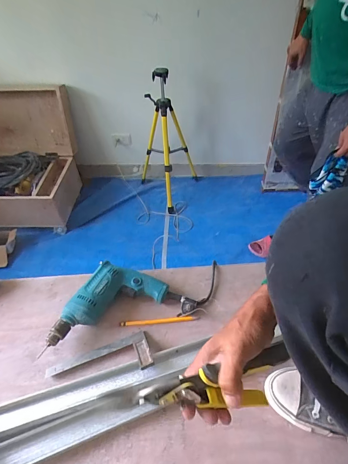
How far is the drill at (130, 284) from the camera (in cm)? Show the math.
Edge pixels: (49, 330), (214, 283)
Actual size across the view ≈ 38.5 cm
Size in the image = √((214 - 49)² + (330 - 283)²) = 172 px
Focal length ≈ 300 px
Distance from the camera = focal length × actual size / size in the image = 300 × 38.5 / 172 = 67.2 cm
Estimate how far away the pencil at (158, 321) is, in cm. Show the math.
Edge pixels: (119, 324), (197, 317)
Actual size across the view ≈ 16.9 cm
Size in the image = √((197 - 119)² + (324 - 317)²) = 78 px
Distance from the camera = focal length × actual size / size in the image = 300 × 16.9 / 78 = 65.0 cm
